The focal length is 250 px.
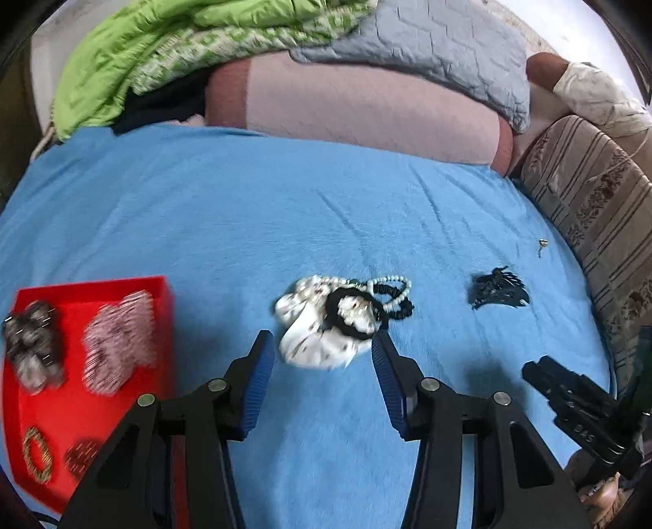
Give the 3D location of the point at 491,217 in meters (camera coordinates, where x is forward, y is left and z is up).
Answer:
(0.396, -0.322, 0.105)

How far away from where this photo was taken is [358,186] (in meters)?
0.366

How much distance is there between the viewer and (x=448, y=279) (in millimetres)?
290

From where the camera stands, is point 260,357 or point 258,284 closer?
point 260,357

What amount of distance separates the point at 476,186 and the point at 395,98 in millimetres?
258

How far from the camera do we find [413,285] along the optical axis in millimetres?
275

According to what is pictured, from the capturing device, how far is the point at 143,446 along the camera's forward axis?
4.5 cm

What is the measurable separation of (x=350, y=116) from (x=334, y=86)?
0.075m

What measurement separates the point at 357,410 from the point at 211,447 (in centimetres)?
16.2

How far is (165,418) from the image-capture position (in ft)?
0.202

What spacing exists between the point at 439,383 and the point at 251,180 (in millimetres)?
343

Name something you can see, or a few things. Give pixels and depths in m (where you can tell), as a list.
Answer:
- beaded ring (38,455)
- blue bedspread (253,211): 0.296 m
- pink scrunchie (121,341): 0.147 m
- dark red scrunchie (81,457)
- white scrunchie (313,337): 0.191 m
- red tray (162,325): 0.169 m

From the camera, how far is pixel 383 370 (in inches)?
3.67

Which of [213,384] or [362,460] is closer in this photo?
[213,384]

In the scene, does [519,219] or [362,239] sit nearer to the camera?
[362,239]

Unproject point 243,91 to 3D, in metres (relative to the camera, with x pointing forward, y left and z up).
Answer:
(0.379, 0.158, 0.354)

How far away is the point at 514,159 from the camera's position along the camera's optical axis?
52.6cm

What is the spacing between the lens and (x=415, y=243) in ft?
1.030
